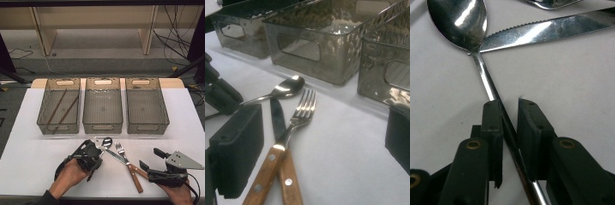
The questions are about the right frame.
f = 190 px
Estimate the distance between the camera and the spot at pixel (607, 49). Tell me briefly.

Depth: 4.9 inches.

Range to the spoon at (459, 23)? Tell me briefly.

About 4.6 inches from the camera.

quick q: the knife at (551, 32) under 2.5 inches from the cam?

No.

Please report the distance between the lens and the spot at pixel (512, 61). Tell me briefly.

It's roughly 4.7 inches from the lens.

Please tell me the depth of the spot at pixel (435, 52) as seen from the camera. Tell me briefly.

About 4.6 inches from the camera.

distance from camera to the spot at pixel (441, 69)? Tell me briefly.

The camera is 4.6 inches from the spot at pixel (441, 69).

